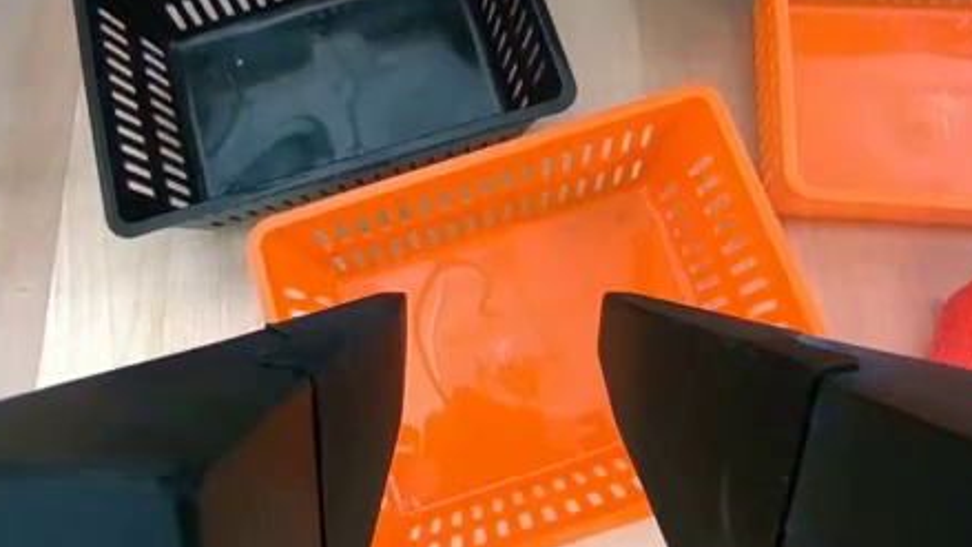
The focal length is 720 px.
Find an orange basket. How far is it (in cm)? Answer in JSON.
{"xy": [523, 313], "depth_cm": 27.3}
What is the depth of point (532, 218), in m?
0.279
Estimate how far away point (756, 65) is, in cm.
28.7
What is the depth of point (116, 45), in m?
0.273
